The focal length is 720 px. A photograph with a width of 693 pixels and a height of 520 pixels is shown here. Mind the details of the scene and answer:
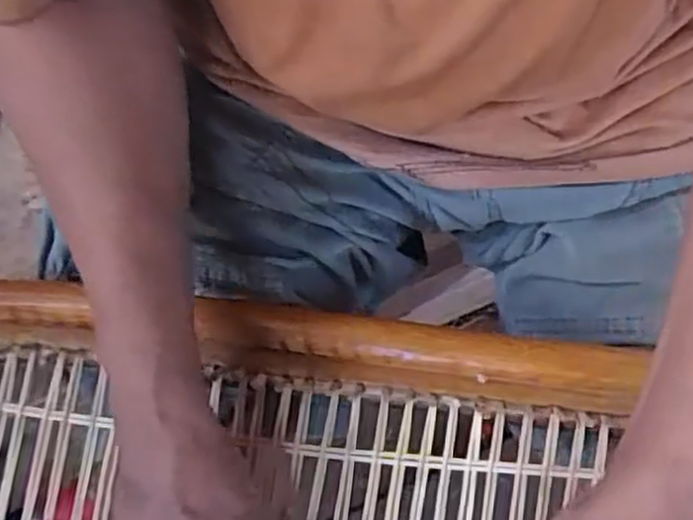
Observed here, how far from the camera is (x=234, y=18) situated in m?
0.375

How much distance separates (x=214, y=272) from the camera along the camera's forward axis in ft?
1.375

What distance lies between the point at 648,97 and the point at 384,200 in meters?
0.161

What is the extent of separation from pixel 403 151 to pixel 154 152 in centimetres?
13.2

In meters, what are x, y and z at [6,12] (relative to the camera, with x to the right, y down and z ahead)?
(-0.140, -0.103, 0.319)

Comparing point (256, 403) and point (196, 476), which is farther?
point (256, 403)

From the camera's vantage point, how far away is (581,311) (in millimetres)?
412

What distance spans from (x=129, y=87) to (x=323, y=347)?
16.2 centimetres

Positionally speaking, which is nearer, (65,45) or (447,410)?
(65,45)

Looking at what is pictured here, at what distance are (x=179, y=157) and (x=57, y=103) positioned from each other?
0.056 m

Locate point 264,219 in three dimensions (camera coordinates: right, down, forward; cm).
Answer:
(-4.4, -2.2, 41.0)

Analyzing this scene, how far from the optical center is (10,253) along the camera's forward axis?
52.9 centimetres

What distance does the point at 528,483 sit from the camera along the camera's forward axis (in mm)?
366

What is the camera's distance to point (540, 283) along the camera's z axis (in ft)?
1.420

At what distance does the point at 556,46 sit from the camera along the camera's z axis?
32.1cm

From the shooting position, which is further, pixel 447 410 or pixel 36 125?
pixel 447 410

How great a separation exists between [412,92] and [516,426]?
18.0 centimetres

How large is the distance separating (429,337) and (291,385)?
80 mm

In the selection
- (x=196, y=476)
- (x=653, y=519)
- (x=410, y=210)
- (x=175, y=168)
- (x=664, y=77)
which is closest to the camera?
(x=653, y=519)

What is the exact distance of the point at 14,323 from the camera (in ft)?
1.379

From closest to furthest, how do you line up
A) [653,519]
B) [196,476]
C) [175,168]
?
1. [653,519]
2. [196,476]
3. [175,168]

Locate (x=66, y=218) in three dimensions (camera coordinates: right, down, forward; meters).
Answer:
(-0.122, -0.018, 0.331)

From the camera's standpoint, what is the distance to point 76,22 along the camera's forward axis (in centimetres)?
33.3
